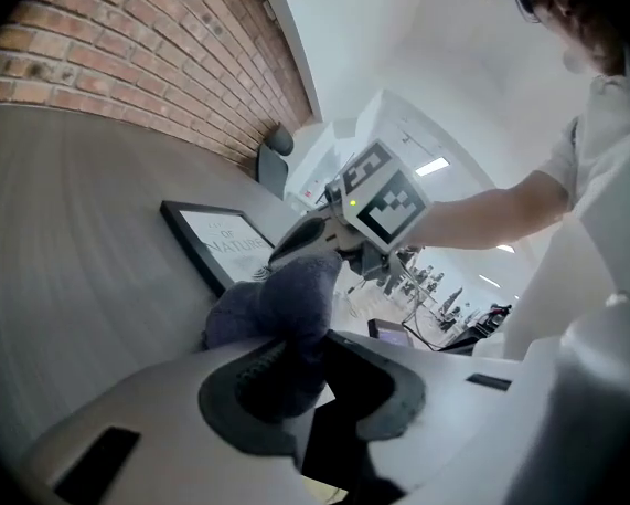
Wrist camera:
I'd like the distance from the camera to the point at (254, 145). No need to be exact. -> 926 millimetres
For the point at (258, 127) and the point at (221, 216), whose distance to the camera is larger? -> The point at (258, 127)
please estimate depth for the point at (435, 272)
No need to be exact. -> 3415 millimetres
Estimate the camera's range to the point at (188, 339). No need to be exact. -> 82 millimetres
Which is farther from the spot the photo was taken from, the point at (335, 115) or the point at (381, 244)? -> The point at (335, 115)
